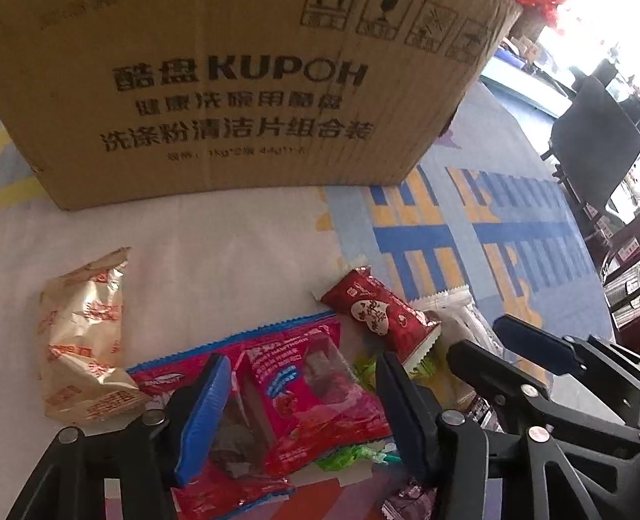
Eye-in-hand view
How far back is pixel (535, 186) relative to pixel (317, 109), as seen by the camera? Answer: 13.5 cm
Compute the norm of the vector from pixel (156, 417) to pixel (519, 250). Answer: 25.9 cm
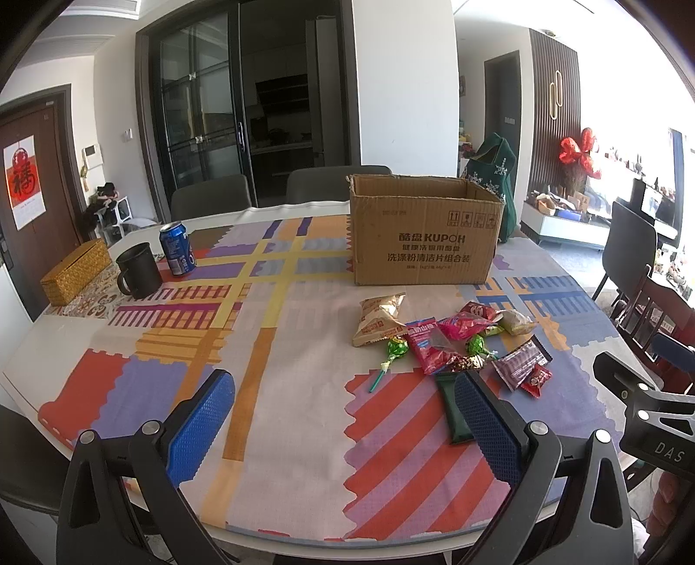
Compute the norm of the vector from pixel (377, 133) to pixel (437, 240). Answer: 125.5 cm
